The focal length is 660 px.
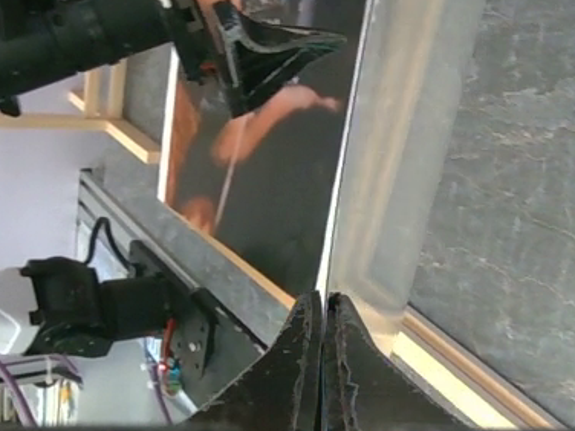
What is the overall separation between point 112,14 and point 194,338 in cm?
36.3

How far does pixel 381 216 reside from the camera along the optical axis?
422mm

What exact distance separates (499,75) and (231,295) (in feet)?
1.083

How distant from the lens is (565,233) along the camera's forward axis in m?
0.314

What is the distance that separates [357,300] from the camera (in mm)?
418

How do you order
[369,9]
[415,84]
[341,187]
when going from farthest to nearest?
[341,187] → [369,9] → [415,84]

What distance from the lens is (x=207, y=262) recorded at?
0.630m

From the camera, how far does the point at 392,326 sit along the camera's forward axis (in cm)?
39.2

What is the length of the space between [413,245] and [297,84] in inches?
6.28

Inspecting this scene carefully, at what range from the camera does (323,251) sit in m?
0.470

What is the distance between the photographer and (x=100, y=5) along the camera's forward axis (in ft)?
1.151

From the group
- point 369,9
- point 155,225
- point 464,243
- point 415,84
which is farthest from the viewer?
point 155,225

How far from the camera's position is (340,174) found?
45.1cm

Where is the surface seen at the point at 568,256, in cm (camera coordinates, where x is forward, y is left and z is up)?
(31.2, -13.7, -2.0)

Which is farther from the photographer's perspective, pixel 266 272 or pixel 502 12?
pixel 266 272

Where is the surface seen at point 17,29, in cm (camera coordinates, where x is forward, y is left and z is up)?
(34.5, 13.6, 9.4)

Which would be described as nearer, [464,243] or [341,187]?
[464,243]

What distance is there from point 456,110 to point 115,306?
40.8cm

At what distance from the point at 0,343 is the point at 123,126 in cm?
28.7

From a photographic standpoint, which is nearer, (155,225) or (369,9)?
(369,9)

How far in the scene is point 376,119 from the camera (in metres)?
0.418

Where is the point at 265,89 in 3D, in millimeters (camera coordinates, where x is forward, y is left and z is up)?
(401, 13, 76)

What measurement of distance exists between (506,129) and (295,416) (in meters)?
0.293
